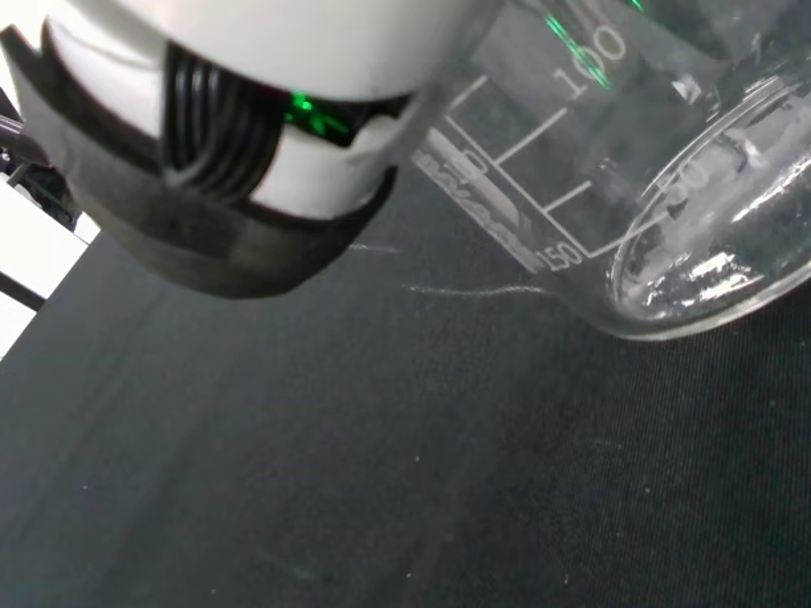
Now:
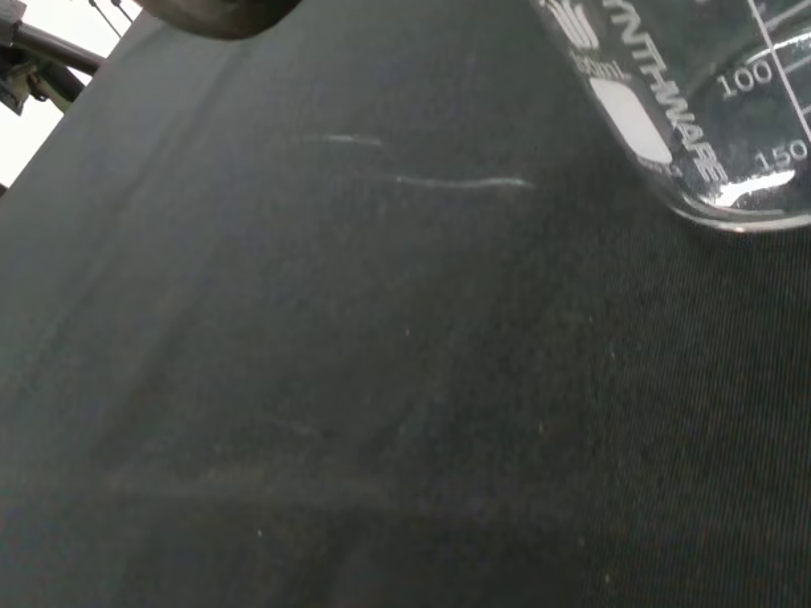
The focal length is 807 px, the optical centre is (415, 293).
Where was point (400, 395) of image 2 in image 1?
[409, 533]
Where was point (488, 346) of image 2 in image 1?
[505, 476]
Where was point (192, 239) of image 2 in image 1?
[206, 355]
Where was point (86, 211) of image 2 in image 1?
[109, 327]
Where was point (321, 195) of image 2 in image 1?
[333, 307]
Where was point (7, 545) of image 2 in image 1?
out of view
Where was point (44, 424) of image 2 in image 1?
[46, 558]
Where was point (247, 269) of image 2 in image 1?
[256, 387]
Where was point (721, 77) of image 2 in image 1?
moved
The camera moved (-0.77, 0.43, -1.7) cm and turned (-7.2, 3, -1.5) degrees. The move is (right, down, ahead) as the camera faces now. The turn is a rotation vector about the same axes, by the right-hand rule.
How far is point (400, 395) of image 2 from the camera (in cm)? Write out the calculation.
Same point in image 1: (409, 533)
Lens distortion: small
Corrected for the turn = (409, 533) rotated by (7.2, -3, 1.5) degrees = (363, 426)
Shift in x = 363 − 400 = -37 px
Pixels from centre = 363 − 415 = -52 px
Depth = (focal length × move right − pixels from centre × move ahead) ÷ shift = (807 × (-0.77) − (-52) × (-1.7)) ÷ (-37) = (-621.39 − 88.4) ÷ (-37) = -709.79 ÷ (-37) = 19.2 cm
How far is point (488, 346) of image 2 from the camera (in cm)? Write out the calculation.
Same point in image 1: (505, 476)
Lens distortion: small
Corrected for the turn = (505, 476) rotated by (7.2, -3, 1.5) degrees = (458, 373)
Shift in x = 458 − 488 = -30 px
Pixels from centre = 458 − 415 = 43 px
Depth = (focal length × move right − pixels from centre × move ahead) ÷ shift = (807 × (-0.77) − 43 × (-1.7)) ÷ (-30) = (-621.39 − (-73.1)) ÷ (-30) = -548.29 ÷ (-30) = 18.3 cm
